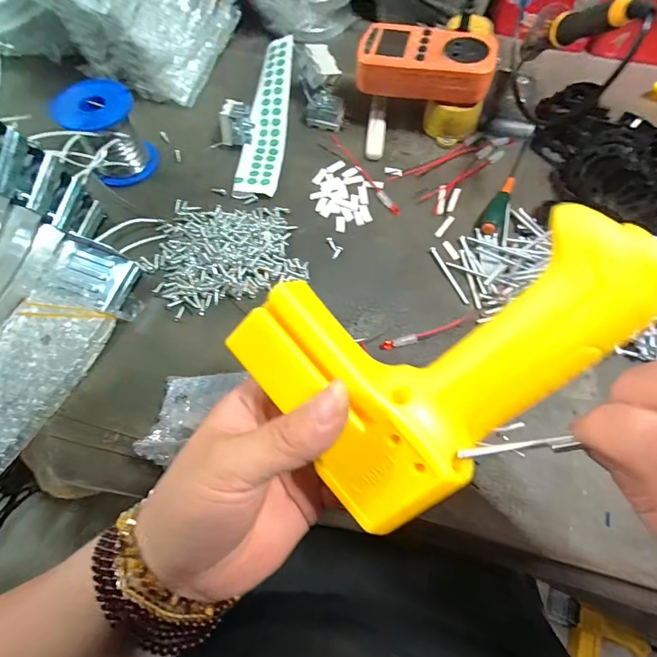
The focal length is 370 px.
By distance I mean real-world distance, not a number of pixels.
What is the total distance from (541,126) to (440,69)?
0.488 ft

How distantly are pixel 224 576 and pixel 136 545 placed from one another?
39mm

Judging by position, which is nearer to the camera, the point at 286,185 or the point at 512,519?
the point at 512,519

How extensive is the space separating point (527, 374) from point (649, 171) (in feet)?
1.031

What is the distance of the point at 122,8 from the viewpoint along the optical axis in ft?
1.110

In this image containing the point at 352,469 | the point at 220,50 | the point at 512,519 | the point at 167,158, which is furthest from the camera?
the point at 220,50

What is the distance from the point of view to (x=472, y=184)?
368 millimetres

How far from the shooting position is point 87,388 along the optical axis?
0.276 m

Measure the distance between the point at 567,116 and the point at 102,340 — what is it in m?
0.506

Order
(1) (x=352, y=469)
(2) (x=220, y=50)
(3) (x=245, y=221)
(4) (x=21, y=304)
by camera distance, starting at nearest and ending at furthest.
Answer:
(1) (x=352, y=469)
(4) (x=21, y=304)
(3) (x=245, y=221)
(2) (x=220, y=50)

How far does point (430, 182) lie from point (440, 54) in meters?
0.113

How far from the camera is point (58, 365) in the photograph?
0.852 feet

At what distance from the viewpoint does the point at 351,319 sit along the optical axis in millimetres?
305

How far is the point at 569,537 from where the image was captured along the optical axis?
24.1 cm

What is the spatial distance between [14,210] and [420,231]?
1.048 ft

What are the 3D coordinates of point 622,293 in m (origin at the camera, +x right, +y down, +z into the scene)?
(0.098, -0.012, 0.124)

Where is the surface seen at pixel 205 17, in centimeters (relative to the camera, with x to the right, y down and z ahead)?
(-13.6, -34.3, 40.7)

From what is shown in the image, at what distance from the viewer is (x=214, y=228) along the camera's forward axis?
1.089ft

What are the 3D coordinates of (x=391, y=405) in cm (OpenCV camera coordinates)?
(2.5, 3.1, 14.9)

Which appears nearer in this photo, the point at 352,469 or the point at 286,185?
the point at 352,469

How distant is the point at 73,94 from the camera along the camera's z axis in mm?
323

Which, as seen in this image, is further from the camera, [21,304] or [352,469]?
[21,304]

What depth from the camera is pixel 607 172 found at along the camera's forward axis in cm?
33.7
